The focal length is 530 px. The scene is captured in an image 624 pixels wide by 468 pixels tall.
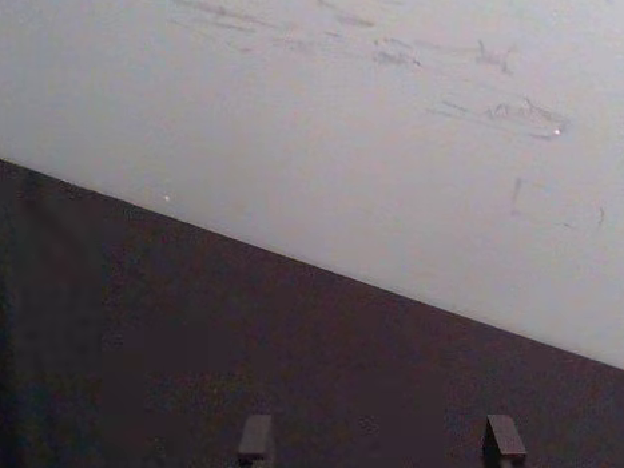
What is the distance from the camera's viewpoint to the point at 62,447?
235 millimetres

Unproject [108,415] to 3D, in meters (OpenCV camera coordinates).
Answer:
(-0.097, 0.087, 0.254)

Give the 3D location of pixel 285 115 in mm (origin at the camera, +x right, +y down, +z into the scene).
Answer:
(-18, -83, 381)

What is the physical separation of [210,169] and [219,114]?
0.141ft

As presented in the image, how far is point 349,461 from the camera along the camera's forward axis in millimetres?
262

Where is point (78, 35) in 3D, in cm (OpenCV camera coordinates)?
(-16.6, -14.1, 39.8)

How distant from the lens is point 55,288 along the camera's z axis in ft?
1.054

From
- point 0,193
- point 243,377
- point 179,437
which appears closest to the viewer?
point 179,437

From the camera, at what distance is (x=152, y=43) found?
0.385 meters

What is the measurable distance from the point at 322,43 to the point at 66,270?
219mm

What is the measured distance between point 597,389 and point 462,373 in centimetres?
10.7

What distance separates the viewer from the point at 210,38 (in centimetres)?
37.3

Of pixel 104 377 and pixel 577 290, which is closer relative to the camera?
pixel 104 377

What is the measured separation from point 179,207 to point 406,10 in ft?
0.744

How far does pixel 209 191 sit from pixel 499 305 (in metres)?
0.242

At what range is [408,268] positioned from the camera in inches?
15.84

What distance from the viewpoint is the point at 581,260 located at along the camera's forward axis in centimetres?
36.6

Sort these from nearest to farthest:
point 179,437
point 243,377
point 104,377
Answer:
1. point 179,437
2. point 104,377
3. point 243,377

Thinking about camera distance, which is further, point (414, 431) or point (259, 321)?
point (259, 321)

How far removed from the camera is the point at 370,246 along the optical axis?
1.325 feet

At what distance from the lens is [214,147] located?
0.405 m

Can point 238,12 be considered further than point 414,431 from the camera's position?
Yes

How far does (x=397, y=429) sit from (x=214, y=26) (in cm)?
28.7
